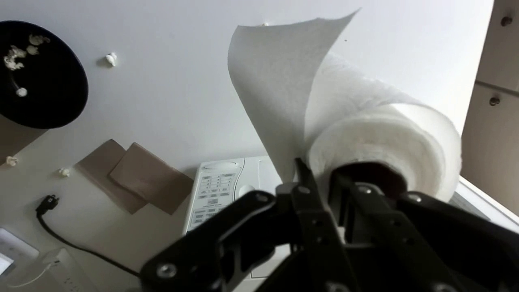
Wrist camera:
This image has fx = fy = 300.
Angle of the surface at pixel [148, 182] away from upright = 88°
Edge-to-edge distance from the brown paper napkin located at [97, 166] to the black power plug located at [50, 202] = 3.5 in
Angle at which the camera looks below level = 66°
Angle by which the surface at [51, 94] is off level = 7°
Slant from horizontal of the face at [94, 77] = 0°
